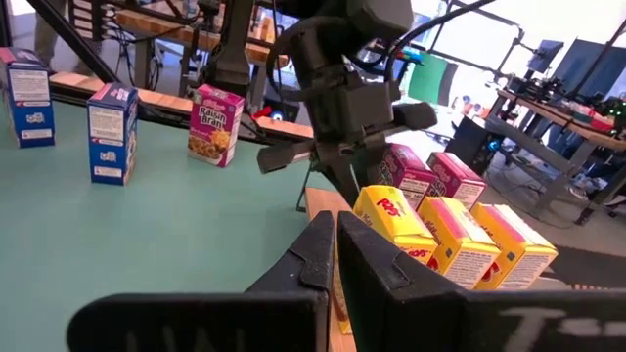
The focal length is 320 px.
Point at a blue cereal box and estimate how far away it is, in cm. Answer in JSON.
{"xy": [111, 104], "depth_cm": 38.8}
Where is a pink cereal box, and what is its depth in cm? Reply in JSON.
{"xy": [460, 185], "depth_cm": 38.3}
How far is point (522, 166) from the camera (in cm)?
346.3
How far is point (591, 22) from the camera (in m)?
3.383
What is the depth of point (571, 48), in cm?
351.2
